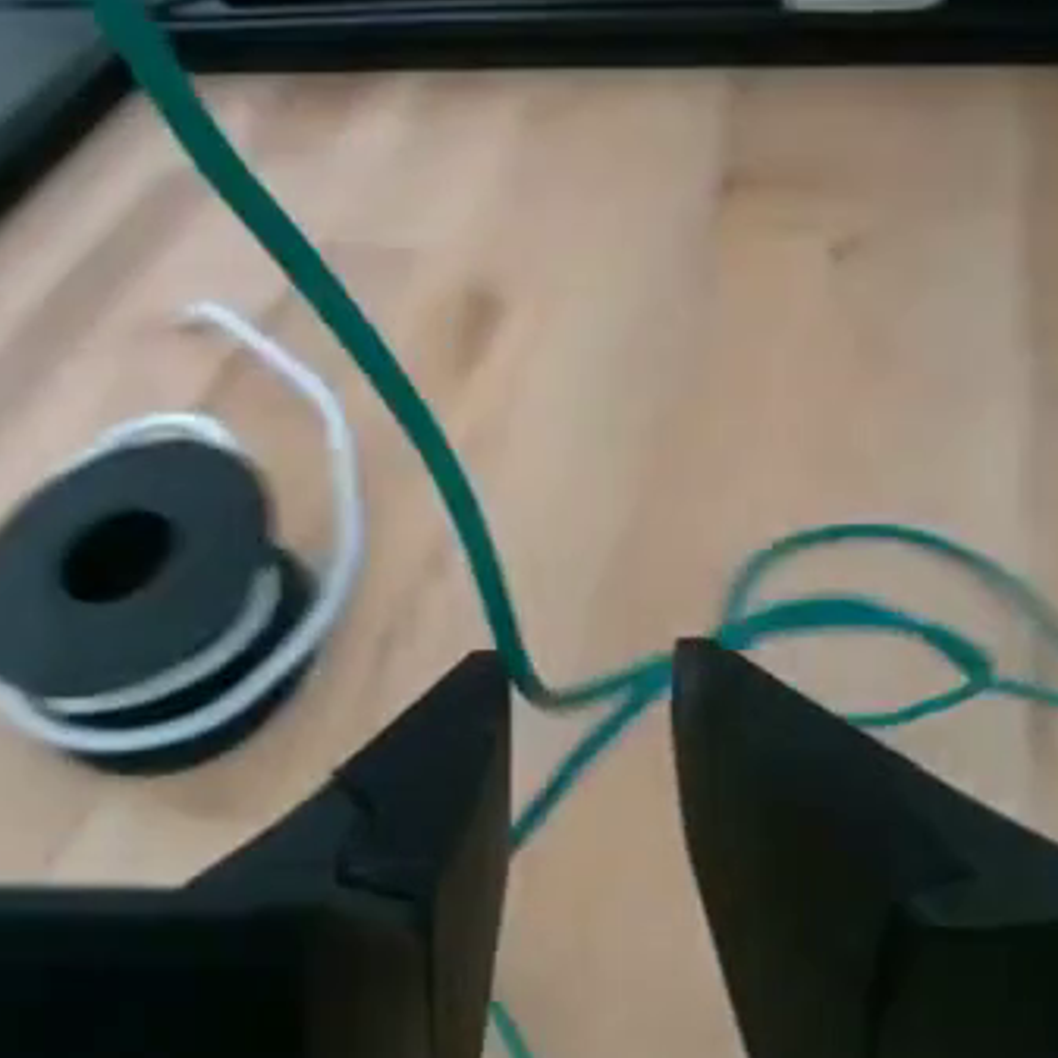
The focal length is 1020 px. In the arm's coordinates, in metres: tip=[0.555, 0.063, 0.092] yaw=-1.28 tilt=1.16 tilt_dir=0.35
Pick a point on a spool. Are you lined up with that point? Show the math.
Spool: at (152, 620)
Going straight down, the gripper lands at: (639, 1005)
Error right in the picture: about -0.087 m
Error up in the picture: about 0.064 m
Picture right, in the arm's axes = (cos(yaw), sin(yaw)) = (cos(-1.28), sin(-1.28)) = (0.287, -0.958)
Picture up, in the arm's axes = (-sin(yaw), cos(yaw)) = (0.958, 0.287)
Move = error right * picture right + error up * picture up = -0.087 * (0.287, -0.958) + 0.064 * (0.958, 0.287) = (0.036, 0.102) m
Target = tip + move = (0.555, 0.063) + (0.036, 0.102) = (0.591, 0.165) m
Distance to move = sqrt(0.036^2 + 0.102^2) = 0.108 m
Lined up (within 0.02 m)? 0.108 >= 0.02, so no
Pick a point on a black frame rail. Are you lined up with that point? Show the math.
Black frame rail: at (604, 7)
Going straight down, the gripper lands at: (639, 1005)
Error right in the picture: about 0.021 m (measured in the arm's xy plane; from this camera angle, the point appears left of the landing spot)
Error up in the picture: about 0.354 m
Picture right, in the arm's axes = (cos(yaw), sin(yaw)) = (cos(-1.28), sin(-1.28)) = (0.287, -0.958)
Picture up, in the arm's axes = (-sin(yaw), cos(yaw)) = (0.958, 0.287)
Move = error right * picture right + error up * picture up = 0.021 * (0.287, -0.958) + 0.354 * (0.958, 0.287) = (0.345, 0.081) m
Target = tip + move = (0.555, 0.063) + (0.345, 0.081) = (0.900, 0.144) m
Distance to move = sqrt(0.345^2 + 0.081^2) = 0.354 m
Lined up (within 0.02 m)? 0.354 >= 0.02, so no
